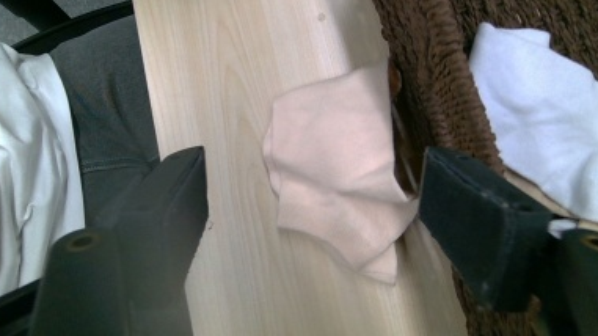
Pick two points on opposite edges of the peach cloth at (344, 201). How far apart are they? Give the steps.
Physical size ≈ 12.4 cm
Endpoints: (319, 84), (360, 271)
Size in pixels = √((360 − 319)² + (271 − 84)²) = 191 px
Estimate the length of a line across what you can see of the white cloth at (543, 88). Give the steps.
Physical size ≈ 10.2 cm
Endpoints: (543, 32), (543, 189)
Size in pixels = 189 − 32 = 157 px
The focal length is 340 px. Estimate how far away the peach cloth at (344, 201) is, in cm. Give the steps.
Depth = focal length × physical size / size in pixels = 340 × 12.4 / 191 = 22.1 cm
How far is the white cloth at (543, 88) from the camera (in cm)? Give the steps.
Depth = focal length × physical size / size in pixels = 340 × 10.2 / 157 = 22.1 cm
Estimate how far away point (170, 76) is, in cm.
27.7
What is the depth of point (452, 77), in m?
0.14
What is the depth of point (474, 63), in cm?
21.6
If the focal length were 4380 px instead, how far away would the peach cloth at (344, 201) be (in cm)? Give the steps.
Depth = focal length × physical size / size in pixels = 4380 × 12.4 / 191 = 284.4 cm
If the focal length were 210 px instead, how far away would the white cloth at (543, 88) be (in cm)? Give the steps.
Depth = focal length × physical size / size in pixels = 210 × 10.2 / 157 = 13.6 cm
